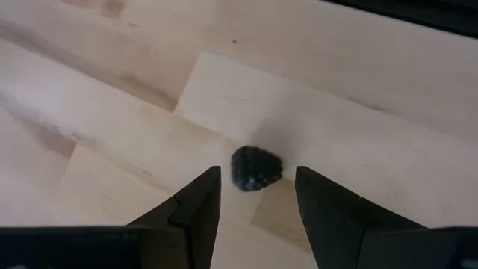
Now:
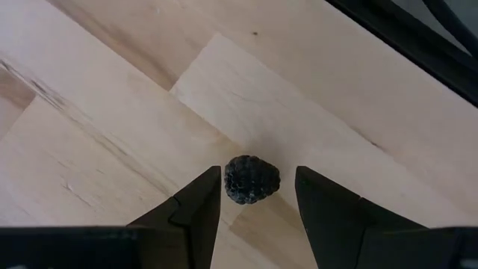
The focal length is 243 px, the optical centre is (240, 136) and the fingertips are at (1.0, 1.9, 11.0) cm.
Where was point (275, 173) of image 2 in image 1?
[278, 162]
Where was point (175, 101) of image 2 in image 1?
[180, 119]
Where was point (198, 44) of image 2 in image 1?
[188, 66]
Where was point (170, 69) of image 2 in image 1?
[171, 93]
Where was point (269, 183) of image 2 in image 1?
[272, 172]
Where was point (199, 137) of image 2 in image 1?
[206, 145]
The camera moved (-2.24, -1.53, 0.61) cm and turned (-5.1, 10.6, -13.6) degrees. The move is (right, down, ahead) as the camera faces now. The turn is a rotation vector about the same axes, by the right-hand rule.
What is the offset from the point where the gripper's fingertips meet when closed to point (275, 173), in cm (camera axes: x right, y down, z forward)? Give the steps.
In image 1: (278, 162)
Lens distortion: small
With the camera's turn undone = (278, 162) rotated by (5.1, -10.6, 13.6) degrees = (229, 143)
Parallax in x = 229 − 275 = -46 px
Pixels from centre = 229 − 240 = -11 px
Depth = (focal length × move right − pixels from centre × move ahead) / parallax = (243 × (-2.24) − (-11) × 0.61) / (-46) = (-544.32 − (-6.71)) / (-46) = -537.61 / (-46) = 11.7 cm
Right of the camera = (x − centre x) × depth / focal length = (275 − 240) × 11.7 / 243 = 1.7 cm
Down from the camera = (y − centre y) × depth / focal length = (173 − 136) × 11.7 / 243 = 1.8 cm
From the fingertips = (right, down, depth) − fingertips = (1.7, 1.8, 11.7) − (1.0, 1.9, 11.0) = (0.7, -0.1, 0.7) cm
Between the fingers? maybe
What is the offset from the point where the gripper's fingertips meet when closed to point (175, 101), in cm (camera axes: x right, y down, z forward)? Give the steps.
In image 1: (180, 119)
Lens distortion: small
With the camera's turn undone = (180, 119) rotated by (5.1, -10.6, 13.6) degrees = (138, 75)
Parallax in x = 138 − 175 = -37 px
Pixels from centre = 138 − 240 = -102 px
Depth = (focal length × move right − pixels from centre × move ahead) / parallax = (243 × (-2.24) − (-102) × 0.61) / (-37) = (-544.32 − (-62.22)) / (-37) = -482.1 / (-37) = 13.0 cm
Right of the camera = (x − centre x) × depth / focal length = (175 − 240) × 13.0 / 243 = -3.5 cm
Down from the camera = (y − centre y) × depth / focal length = (101 − 136) × 13.0 / 243 = -1.9 cm
From the fingertips = (right, down, depth) − fingertips = (-3.5, -1.9, 13.0) − (1.0, 1.9, 11.0) = (-4.5, -3.8, 2.0) cm
Between the fingers? no
